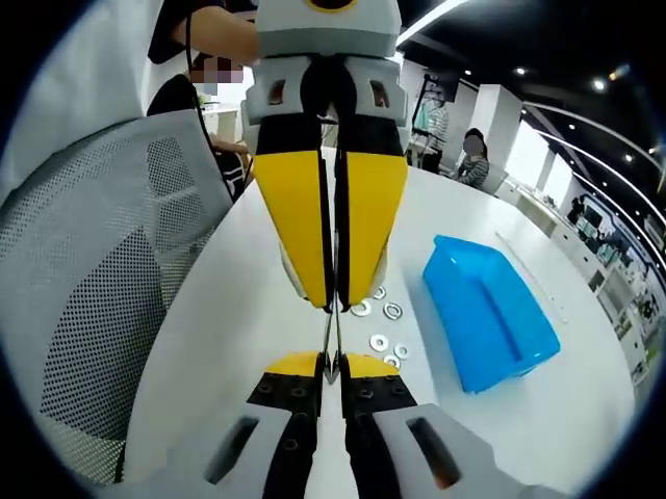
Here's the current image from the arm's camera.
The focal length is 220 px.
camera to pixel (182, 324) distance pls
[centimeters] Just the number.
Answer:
13.8
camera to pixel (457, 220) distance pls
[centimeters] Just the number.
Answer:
42.8
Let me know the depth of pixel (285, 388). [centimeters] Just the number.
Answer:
7.0
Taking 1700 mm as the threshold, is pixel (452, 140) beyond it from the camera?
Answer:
Yes
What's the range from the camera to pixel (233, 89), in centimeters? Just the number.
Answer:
320.1
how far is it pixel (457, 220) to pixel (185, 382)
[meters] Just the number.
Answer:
0.519
